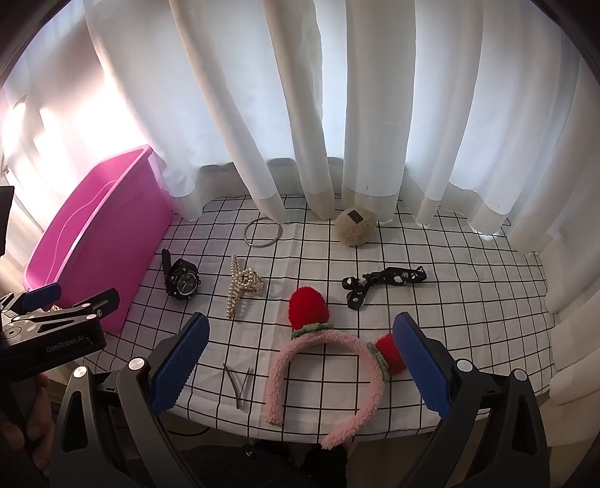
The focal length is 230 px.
In this image, the depth of the spot at pixel x=155, y=331 is roughly 0.33 m.
Relative to the camera, the spot at pixel x=162, y=90 sits at a depth of 0.27 m.
The distance between the lens and the spot at pixel x=420, y=399 is 0.24 m.
The spot at pixel x=227, y=88 and the spot at pixel x=360, y=211 differ in depth, and the closer of them is the spot at pixel x=227, y=88.
In camera coordinates, the spot at pixel x=479, y=142 has a depth of 0.28 m.
